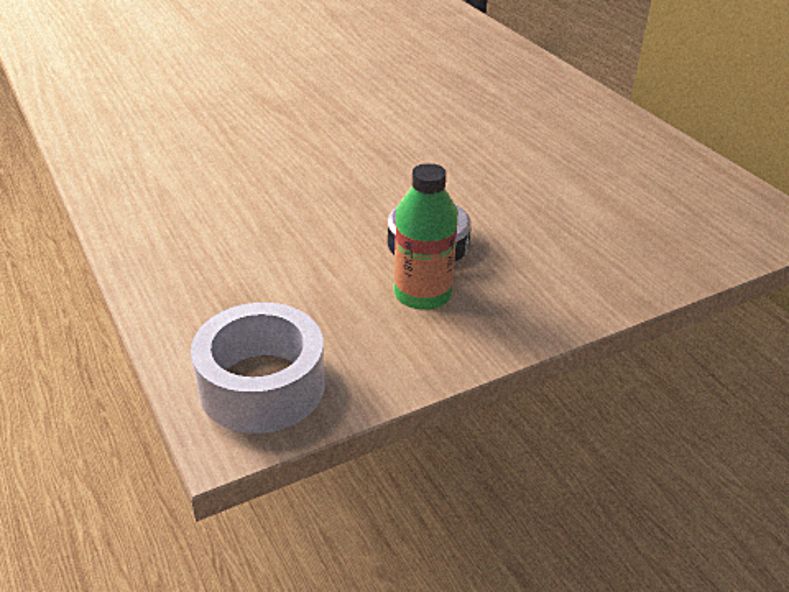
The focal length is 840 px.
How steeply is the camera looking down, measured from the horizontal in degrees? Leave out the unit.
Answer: 39
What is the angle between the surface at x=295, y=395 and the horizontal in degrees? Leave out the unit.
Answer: 90
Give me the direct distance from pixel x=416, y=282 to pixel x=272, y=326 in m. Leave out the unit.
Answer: 0.144
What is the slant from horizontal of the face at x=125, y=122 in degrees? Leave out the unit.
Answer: 0
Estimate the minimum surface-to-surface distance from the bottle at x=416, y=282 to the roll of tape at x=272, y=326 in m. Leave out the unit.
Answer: 0.111
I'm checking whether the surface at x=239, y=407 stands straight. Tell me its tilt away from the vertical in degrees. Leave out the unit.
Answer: 0
